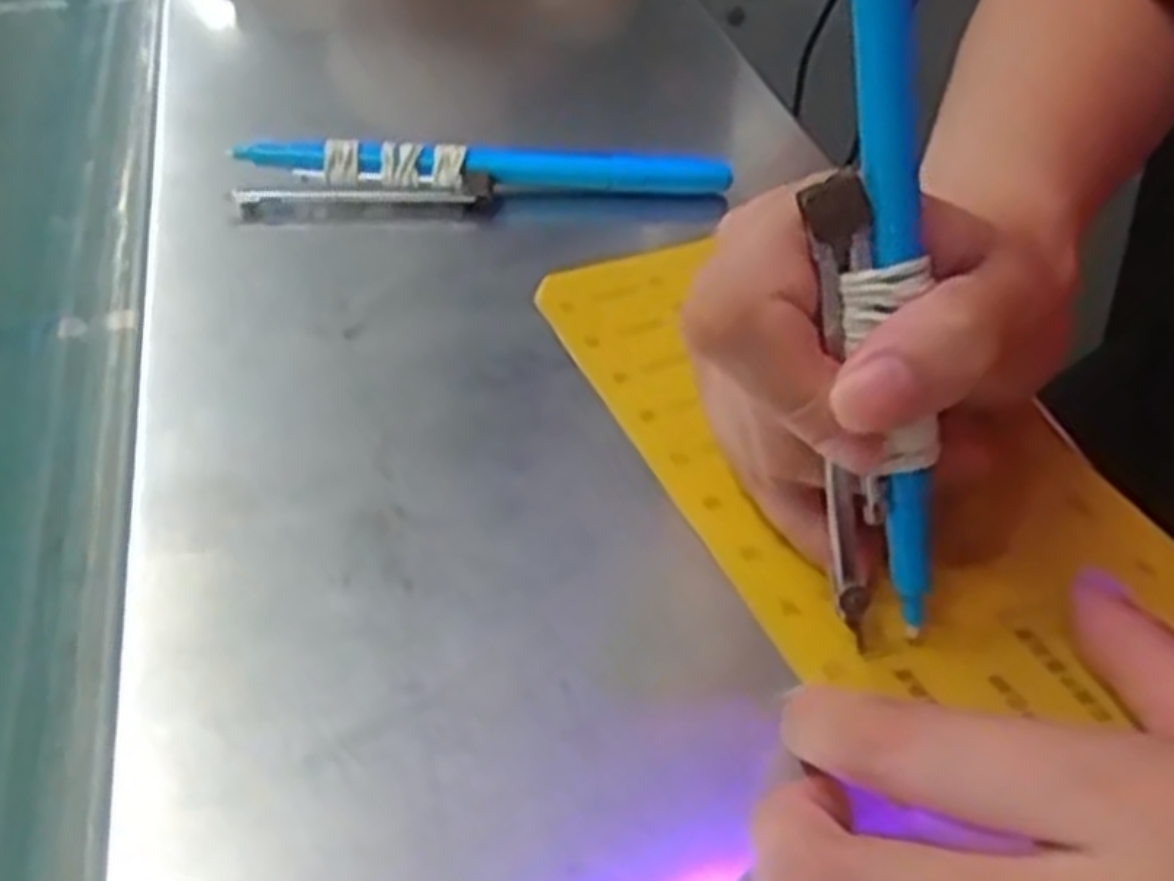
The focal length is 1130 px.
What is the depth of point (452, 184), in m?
0.37
